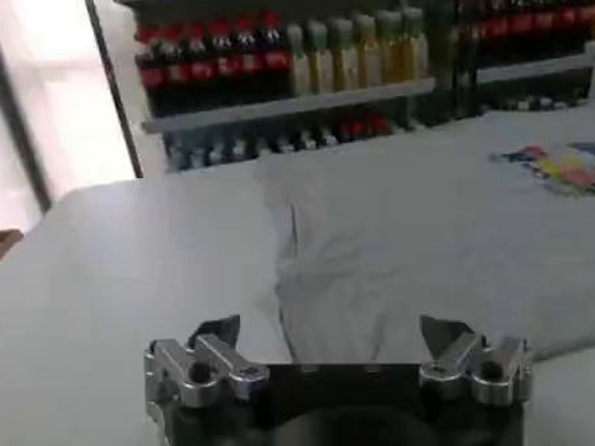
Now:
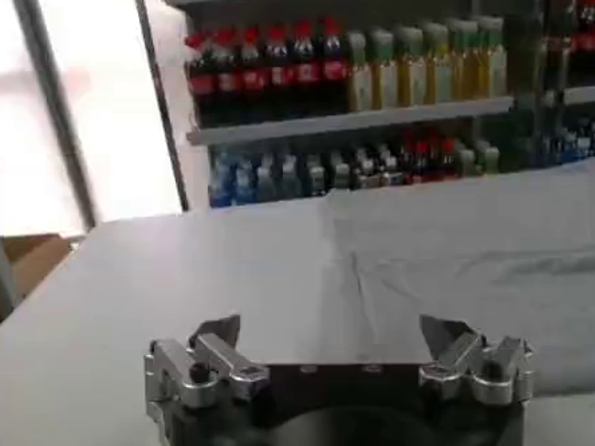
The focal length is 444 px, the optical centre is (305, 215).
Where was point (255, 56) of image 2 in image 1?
[201, 49]
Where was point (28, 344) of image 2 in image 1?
[27, 265]
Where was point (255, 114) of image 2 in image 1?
[204, 102]
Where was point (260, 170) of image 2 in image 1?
[213, 154]
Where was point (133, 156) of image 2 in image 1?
[89, 149]
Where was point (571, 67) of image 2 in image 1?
[481, 52]
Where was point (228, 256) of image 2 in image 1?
[177, 202]
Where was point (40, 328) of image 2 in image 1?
[34, 256]
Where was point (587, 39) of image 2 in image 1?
[494, 26]
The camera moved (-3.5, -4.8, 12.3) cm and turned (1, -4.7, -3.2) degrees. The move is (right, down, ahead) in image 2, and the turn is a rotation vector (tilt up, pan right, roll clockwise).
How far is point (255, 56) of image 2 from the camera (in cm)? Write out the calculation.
Same point in image 1: (201, 49)
Lens distortion: small
Corrected for the turn = (201, 49) rotated by (-1, 4.7, 3.2) degrees = (248, 56)
Disparity in x = 248 − 255 = -7 px, too small to triangulate
Depth by eye ≈ 115.1 cm
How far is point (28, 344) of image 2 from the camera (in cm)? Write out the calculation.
Same point in image 1: (27, 265)
Lens distortion: small
Corrected for the turn = (27, 265) rotated by (-1, 4.7, 3.2) degrees = (72, 256)
Disparity in y = 256 − 344 = -88 px
Pixels from centre = 256 − 215 = 41 px
Depth = (focal length × move down − pixels from centre × move ahead) / disparity = (444 × (-4.8) − 41 × 12.3) / (-88) = (-2131.2 − 504.3) / (-88) = -2635.5 / (-88) = 29.9 cm
